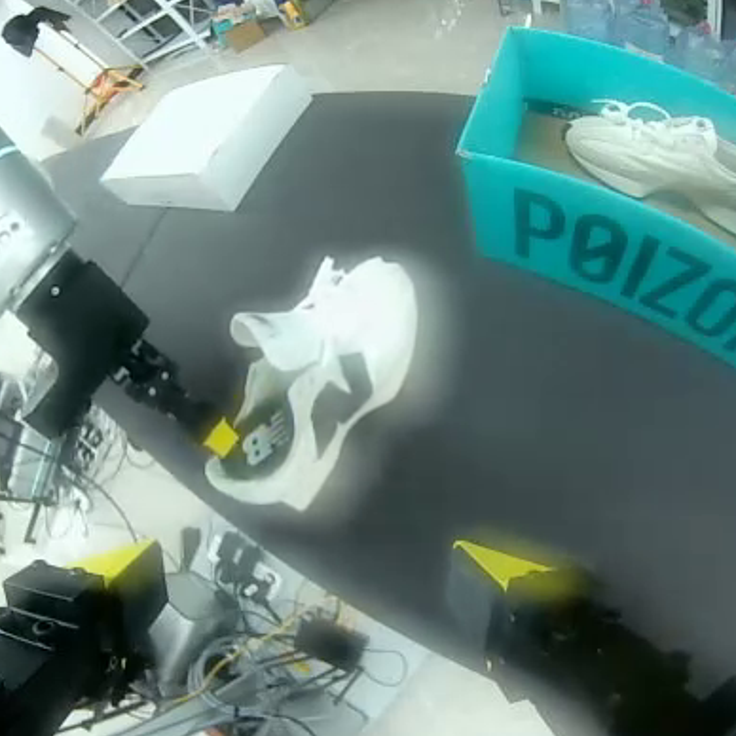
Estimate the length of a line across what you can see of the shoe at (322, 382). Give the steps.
Physical size ~ 15.2 cm
Opposite edges: (248, 369), (396, 395)
Apparent size = sqrt((396 - 248)**2 + (395 - 369)**2) = 150 px
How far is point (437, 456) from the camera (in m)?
0.381
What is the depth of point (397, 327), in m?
0.384
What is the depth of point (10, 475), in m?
1.608
